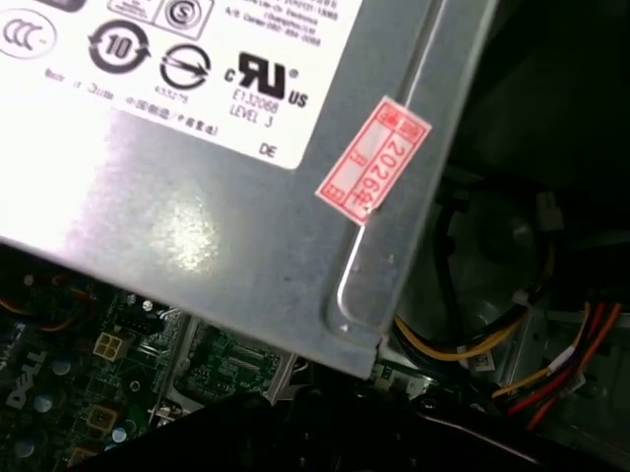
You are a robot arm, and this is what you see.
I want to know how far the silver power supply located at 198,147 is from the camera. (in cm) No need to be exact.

4 cm

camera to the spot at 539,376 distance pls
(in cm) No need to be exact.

15 cm

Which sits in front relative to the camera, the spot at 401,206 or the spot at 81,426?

The spot at 401,206

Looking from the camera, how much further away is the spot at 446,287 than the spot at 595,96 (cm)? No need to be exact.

7 cm

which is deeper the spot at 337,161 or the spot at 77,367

The spot at 77,367

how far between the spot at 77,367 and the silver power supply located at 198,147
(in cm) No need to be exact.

17 cm

